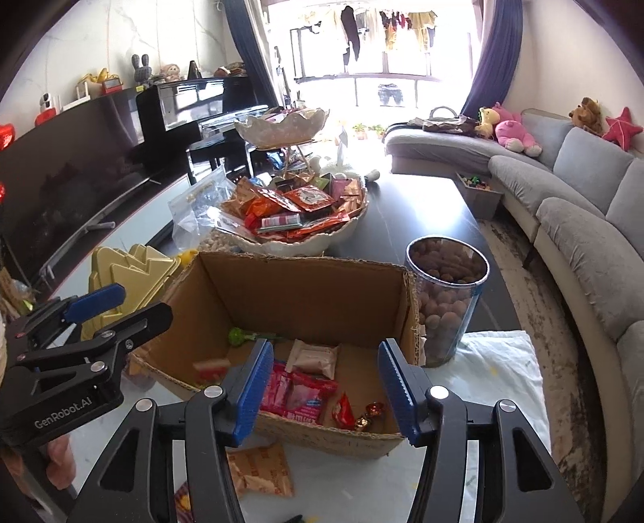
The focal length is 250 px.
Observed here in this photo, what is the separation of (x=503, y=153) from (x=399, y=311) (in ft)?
5.800

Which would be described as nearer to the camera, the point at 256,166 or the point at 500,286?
the point at 500,286

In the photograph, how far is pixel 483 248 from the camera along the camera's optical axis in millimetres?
472

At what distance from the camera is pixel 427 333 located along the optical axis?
25.6 centimetres

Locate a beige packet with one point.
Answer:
[314,355]

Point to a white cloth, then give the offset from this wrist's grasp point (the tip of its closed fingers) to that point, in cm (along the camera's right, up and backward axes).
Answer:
(502, 362), offset (24.3, -8.1, -13.4)

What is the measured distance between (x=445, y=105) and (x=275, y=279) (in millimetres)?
3877

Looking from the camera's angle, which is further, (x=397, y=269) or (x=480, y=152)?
(x=480, y=152)

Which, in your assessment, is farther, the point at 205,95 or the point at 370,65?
the point at 370,65

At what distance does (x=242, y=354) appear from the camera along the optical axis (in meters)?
0.315

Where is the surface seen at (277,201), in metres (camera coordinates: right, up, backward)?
(-0.084, 0.133, -0.417)

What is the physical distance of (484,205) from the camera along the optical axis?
1.247 meters

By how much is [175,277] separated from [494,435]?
0.401 m

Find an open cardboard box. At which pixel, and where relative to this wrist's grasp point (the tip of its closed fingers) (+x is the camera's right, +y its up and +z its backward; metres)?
(281, 290), offset (-0.048, 0.022, -0.136)

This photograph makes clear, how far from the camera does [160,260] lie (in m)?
0.317

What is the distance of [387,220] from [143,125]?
5.798 feet

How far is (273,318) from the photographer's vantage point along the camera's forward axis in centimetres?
30.4

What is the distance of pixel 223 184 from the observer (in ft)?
1.708

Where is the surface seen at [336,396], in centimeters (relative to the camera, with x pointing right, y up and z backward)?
(1.3, -13.7, -26.3)

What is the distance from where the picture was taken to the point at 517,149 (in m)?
1.266
